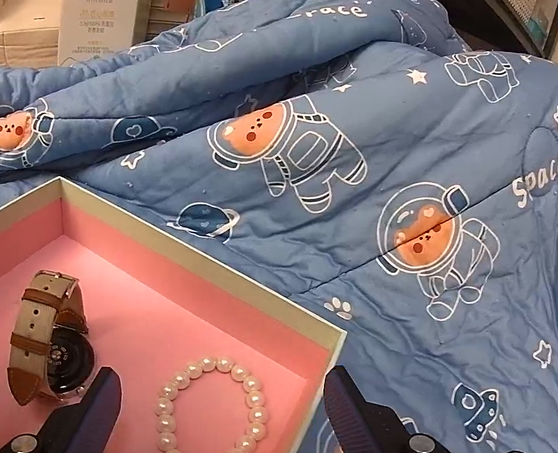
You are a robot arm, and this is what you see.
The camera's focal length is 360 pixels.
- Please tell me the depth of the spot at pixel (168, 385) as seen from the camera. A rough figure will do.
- 17 centimeters
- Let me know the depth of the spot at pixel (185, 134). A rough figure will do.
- 28 centimeters
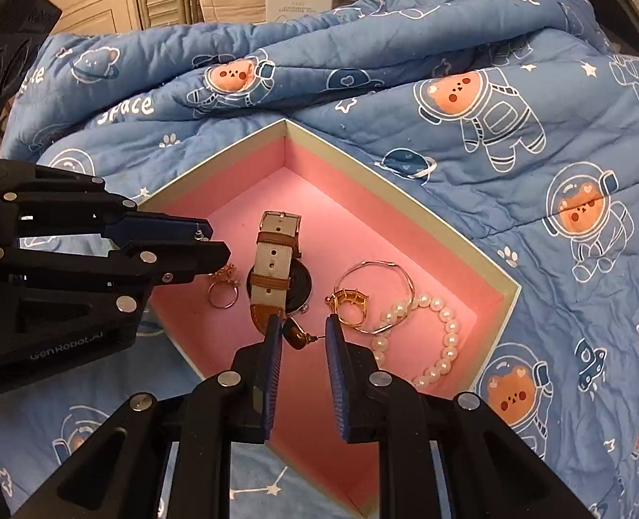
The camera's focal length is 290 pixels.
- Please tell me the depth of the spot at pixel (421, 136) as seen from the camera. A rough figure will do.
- 22 centimeters
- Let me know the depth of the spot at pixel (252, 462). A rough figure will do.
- 13 centimeters
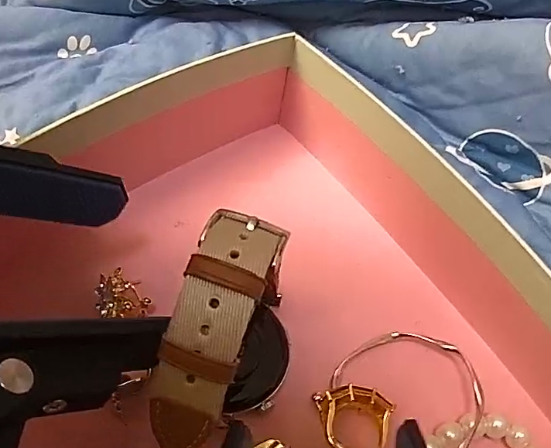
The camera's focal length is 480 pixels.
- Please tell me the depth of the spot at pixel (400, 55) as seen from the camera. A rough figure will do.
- 22 centimeters
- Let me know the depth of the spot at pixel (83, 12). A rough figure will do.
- 23 centimeters
